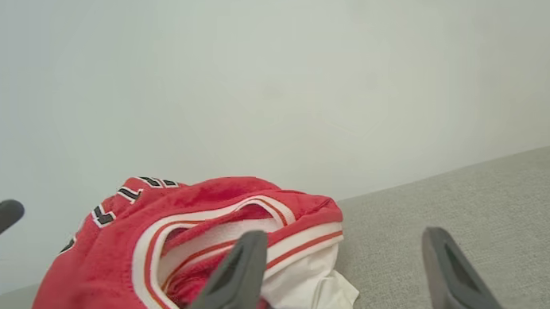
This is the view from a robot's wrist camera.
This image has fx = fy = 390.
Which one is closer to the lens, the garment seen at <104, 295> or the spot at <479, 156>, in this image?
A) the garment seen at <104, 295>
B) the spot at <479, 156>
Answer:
A
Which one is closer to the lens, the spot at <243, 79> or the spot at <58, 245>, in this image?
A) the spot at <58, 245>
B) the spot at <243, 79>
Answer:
B
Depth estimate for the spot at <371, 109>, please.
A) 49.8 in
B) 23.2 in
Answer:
B
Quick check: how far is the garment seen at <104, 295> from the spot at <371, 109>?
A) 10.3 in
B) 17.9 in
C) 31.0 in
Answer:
B
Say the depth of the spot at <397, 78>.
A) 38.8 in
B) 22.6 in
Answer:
B
